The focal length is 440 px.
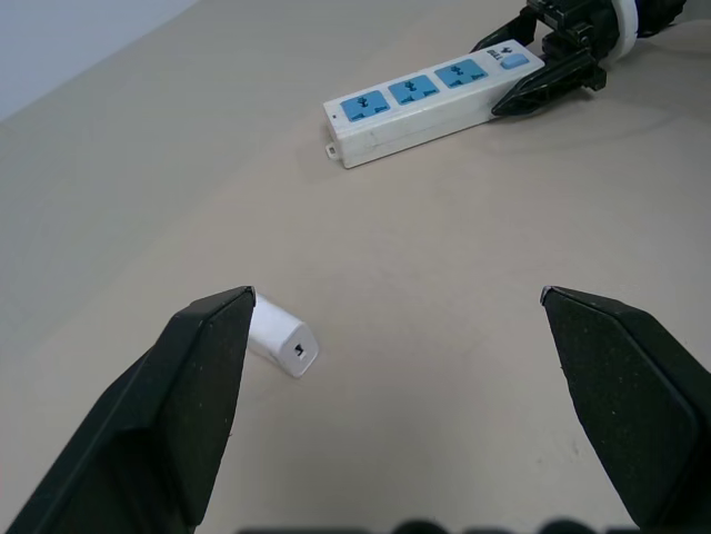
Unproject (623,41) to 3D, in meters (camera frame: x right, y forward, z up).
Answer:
(0.191, 0.309, 0.162)

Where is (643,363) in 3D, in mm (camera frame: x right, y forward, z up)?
(45, 67, -15)

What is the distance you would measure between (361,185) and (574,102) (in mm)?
179

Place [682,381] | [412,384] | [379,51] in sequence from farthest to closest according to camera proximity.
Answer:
[379,51]
[412,384]
[682,381]

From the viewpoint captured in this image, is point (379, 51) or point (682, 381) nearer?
point (682, 381)

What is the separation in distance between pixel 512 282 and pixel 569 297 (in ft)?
0.565

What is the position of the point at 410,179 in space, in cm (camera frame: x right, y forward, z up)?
(4.1, 33.0, 6.7)

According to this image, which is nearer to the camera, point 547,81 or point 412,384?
point 412,384

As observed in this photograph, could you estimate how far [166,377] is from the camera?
63 mm

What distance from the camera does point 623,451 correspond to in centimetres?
7.3

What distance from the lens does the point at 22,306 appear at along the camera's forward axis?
0.335m

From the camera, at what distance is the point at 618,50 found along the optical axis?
0.317 meters

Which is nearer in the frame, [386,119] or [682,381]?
[682,381]

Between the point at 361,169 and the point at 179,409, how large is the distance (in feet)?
0.999

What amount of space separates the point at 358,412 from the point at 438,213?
14.7cm

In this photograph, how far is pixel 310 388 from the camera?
242 mm

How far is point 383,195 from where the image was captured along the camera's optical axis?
0.326 meters

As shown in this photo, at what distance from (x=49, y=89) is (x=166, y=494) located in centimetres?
67.1

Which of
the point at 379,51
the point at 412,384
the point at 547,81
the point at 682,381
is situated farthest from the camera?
the point at 379,51

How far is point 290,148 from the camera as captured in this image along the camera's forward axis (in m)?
0.388

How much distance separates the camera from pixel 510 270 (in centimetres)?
26.3

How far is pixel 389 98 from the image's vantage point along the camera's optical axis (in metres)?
0.345

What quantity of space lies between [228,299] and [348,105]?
11.71 inches
